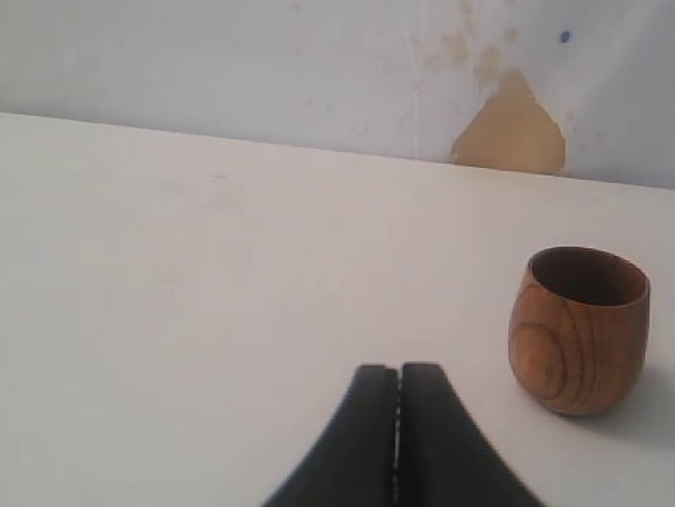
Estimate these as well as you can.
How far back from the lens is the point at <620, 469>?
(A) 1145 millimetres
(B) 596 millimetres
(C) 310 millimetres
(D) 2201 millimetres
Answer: C
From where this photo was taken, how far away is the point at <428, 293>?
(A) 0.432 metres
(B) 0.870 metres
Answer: A
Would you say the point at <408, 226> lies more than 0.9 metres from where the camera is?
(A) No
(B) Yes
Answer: A
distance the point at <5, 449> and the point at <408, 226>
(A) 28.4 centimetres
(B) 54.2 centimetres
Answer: A
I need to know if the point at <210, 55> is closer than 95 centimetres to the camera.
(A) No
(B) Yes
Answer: B
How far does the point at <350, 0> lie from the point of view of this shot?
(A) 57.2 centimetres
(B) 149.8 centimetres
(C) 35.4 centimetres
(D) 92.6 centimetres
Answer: A
